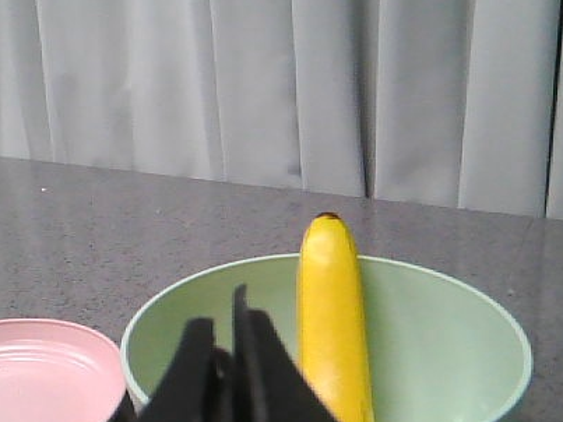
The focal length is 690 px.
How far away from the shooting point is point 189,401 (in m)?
0.09

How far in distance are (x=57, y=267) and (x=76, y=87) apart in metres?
0.42

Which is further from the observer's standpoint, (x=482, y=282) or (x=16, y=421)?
(x=482, y=282)

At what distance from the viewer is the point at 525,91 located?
0.76 meters

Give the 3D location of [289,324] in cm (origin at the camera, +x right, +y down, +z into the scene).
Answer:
(0.5, 7.3, 44.9)

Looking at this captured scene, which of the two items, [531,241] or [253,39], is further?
[253,39]

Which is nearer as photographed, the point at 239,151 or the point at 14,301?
the point at 14,301

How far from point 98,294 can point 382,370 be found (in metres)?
0.30

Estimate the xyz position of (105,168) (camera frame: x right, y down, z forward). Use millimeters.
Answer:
(-270, -65, 1037)

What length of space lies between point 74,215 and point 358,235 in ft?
1.15

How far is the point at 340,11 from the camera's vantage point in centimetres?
80.3

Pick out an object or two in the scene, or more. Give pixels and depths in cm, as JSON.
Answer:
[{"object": "banana", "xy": [334, 330], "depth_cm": 39.5}, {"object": "pale curtain", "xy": [194, 14], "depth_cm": 87.8}, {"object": "bowl", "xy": [443, 362], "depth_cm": 40.9}]

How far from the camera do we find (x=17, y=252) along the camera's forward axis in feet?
2.39

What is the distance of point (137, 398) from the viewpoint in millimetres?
313

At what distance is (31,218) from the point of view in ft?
2.73

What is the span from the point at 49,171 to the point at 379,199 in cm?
51.2

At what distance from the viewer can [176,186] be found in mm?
938

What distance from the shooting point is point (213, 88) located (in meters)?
0.91
